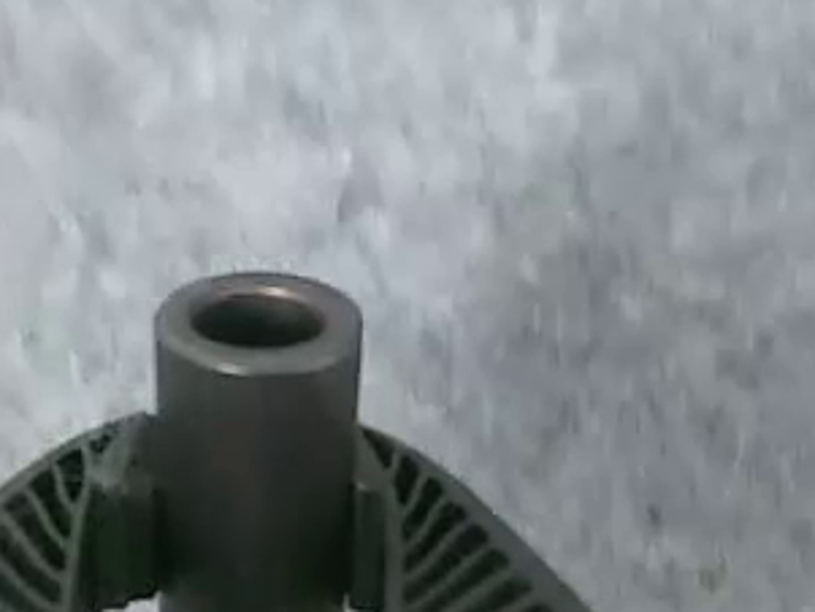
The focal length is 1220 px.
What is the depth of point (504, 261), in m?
0.238
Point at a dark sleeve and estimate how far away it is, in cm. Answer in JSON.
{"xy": [258, 464], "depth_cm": 11.3}
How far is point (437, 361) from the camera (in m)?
0.232
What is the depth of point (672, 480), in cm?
21.8
